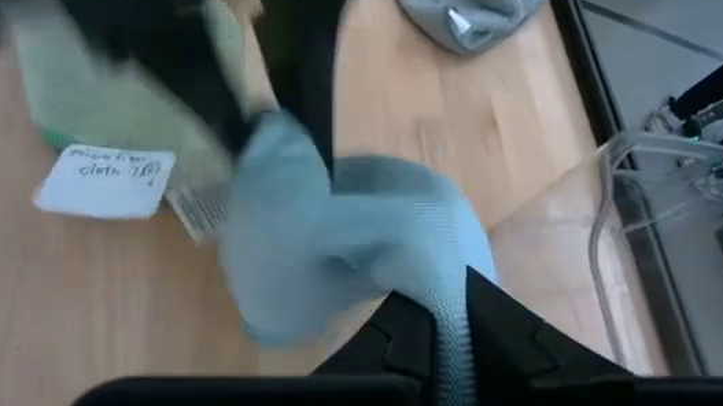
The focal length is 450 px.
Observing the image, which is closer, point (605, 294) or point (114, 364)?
point (114, 364)

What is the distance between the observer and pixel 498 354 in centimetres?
6.6

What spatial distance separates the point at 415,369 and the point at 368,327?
0.02 metres

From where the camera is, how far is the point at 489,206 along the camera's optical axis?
0.31m

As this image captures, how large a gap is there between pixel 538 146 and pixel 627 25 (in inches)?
99.29

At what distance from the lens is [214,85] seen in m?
0.14

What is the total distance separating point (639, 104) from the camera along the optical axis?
2.06 meters

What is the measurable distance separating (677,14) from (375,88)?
3216 mm

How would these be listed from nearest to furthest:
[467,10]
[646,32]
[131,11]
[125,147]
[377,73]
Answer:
[131,11] < [125,147] < [377,73] < [467,10] < [646,32]

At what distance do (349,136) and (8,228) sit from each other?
17.4 centimetres

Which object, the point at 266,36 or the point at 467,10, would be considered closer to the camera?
the point at 266,36

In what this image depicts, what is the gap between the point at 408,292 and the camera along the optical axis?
0.282ft

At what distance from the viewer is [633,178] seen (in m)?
0.37

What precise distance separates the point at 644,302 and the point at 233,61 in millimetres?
347

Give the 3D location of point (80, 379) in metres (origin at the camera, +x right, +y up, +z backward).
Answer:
(-0.113, -0.071, -0.186)

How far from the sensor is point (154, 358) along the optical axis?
0.651 feet

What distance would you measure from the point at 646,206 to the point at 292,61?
0.34 meters

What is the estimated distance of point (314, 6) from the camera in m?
0.14

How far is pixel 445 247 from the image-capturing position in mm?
91

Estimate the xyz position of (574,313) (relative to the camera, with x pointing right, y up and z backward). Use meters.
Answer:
(0.152, -0.079, -0.305)

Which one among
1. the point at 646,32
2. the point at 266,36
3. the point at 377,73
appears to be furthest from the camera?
the point at 646,32

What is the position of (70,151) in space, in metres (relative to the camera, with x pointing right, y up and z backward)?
(-0.131, 0.023, -0.209)

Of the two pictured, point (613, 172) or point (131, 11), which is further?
point (613, 172)
